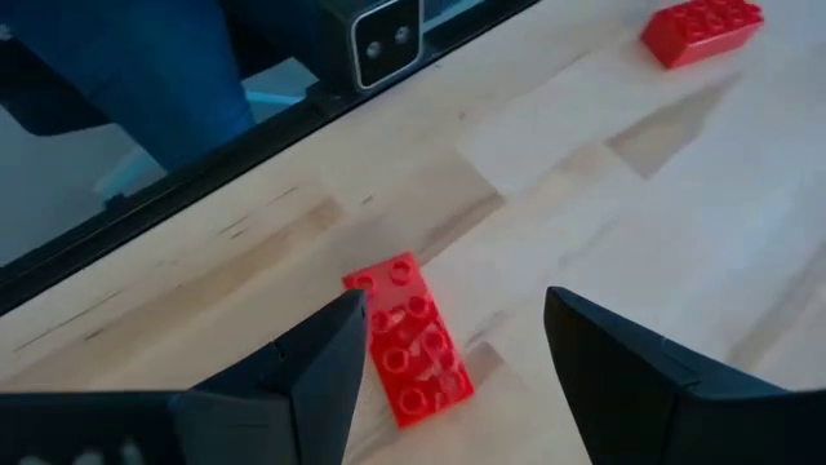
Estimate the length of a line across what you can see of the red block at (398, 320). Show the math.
Real span ≈ 6.2 cm
Edges: (375, 265), (437, 411)
Apparent span = √((437 - 375)² + (411 - 265)²) = 159 px
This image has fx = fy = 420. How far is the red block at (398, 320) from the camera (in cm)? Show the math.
Depth = focal length · real span / apparent span = 420 · 6.2 / 159 = 16.4 cm
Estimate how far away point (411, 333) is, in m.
0.166
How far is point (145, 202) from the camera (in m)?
0.200
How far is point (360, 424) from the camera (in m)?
0.168
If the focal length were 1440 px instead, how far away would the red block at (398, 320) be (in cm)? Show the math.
Depth = focal length · real span / apparent span = 1440 · 6.2 / 159 = 56.2 cm
